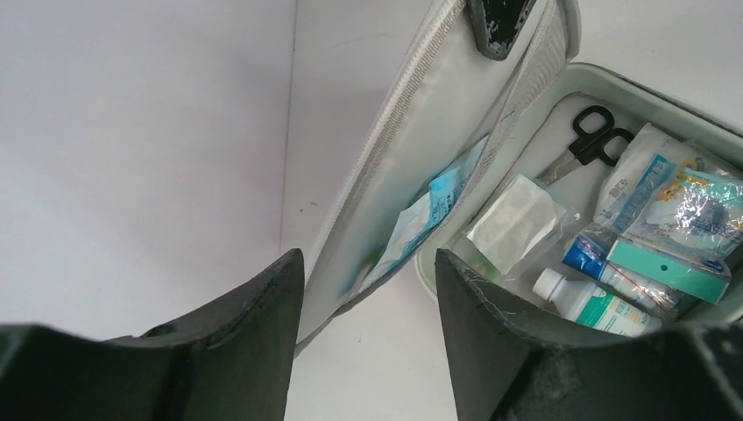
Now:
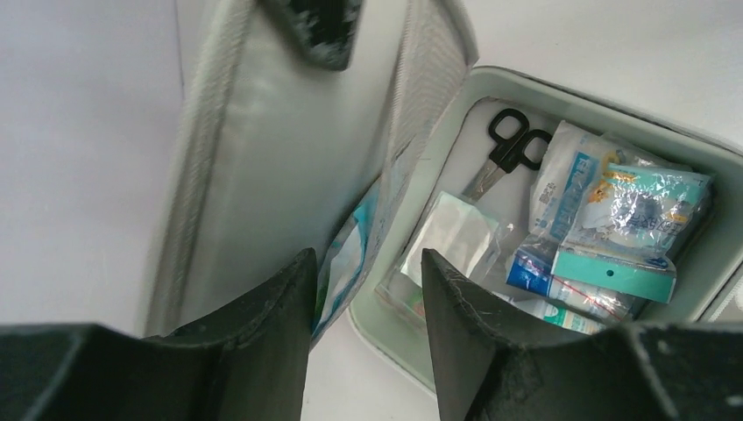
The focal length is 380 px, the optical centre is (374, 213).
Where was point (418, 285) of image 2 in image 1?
[480, 252]
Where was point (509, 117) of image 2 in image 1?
[596, 113]
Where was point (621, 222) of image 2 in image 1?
[685, 222]
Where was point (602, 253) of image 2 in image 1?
[660, 248]
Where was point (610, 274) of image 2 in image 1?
[663, 268]
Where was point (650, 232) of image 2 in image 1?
[712, 236]
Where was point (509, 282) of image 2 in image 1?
[565, 262]
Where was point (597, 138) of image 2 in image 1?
[679, 143]
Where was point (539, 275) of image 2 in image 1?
[594, 259]
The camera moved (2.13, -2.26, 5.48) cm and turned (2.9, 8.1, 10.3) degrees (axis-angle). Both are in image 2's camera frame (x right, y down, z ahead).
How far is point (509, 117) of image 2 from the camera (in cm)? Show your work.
Same point in image 1: (596, 113)
Lens distortion: small
Corrected for the turn = (596, 113) rotated by (-2.9, -8.1, -10.3) degrees = (509, 109)
Shift in y = 109 - 117 = -8 px, too small to triangulate
Depth ≈ 34.3 cm
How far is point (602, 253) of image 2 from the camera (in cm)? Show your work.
Same point in image 1: (660, 248)
Lens distortion: small
Corrected for the turn = (660, 248) rotated by (-2.9, -8.1, -10.3) degrees = (587, 221)
Shift in y = 221 - 253 = -32 px
Pixels from centre = 221 - 213 = 8 px
Depth = (focal length · move down - pixels from centre · move ahead) / shift = (380 · (-2.26) - 8 · 5.48) / (-32) = (-858.8 - 43.84) / (-32) = -902.64 / (-32) = 28.2 cm
